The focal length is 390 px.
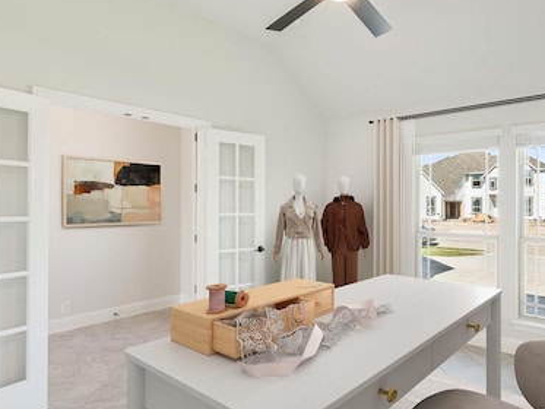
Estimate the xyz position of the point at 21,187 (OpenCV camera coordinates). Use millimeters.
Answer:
(-1499, -106, 2591)

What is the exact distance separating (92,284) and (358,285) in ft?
11.1

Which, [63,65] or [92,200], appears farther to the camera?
[92,200]

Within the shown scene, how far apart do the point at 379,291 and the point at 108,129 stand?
3.73 m

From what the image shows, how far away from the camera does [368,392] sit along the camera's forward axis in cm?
108

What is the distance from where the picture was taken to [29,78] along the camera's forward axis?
266cm

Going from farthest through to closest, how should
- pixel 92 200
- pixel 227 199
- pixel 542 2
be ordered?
pixel 92 200 > pixel 227 199 > pixel 542 2

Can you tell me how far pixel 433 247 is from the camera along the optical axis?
388 centimetres

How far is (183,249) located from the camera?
5105 millimetres

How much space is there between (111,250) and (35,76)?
2337mm

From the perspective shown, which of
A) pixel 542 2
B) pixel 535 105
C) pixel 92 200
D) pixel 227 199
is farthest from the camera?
pixel 92 200

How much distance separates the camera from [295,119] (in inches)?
169

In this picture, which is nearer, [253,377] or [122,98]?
[253,377]

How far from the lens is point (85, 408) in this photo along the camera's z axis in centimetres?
268

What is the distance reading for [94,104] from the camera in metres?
2.93

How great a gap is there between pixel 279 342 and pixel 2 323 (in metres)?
2.11

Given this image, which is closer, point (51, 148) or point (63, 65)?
point (63, 65)

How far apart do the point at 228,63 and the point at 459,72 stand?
2.08 m

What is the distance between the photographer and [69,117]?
4.30 metres

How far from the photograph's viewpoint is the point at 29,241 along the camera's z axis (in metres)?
2.58

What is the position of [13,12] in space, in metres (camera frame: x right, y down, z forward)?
(-1.55, -1.18, 2.59)

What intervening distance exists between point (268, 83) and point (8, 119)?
2.25 m

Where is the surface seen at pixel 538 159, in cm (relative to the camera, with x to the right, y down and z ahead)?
(227, -38, 307)
